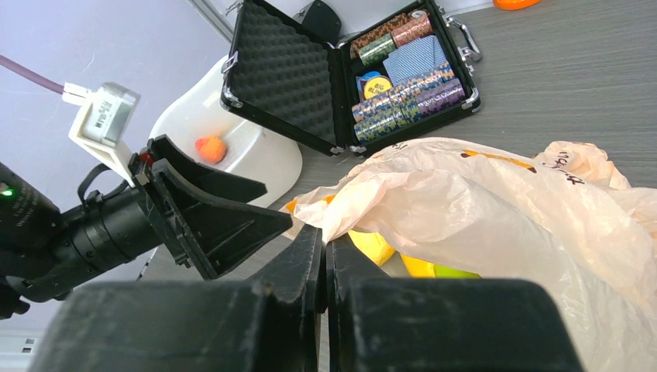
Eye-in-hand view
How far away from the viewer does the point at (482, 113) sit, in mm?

That's 490mm.

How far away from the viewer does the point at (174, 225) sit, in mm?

That's 253mm.

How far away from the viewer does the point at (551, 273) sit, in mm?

That's 178mm.

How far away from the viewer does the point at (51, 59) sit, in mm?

That's 657mm.

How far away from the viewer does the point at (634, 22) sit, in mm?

That's 435mm.

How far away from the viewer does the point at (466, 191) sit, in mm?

That's 153mm.

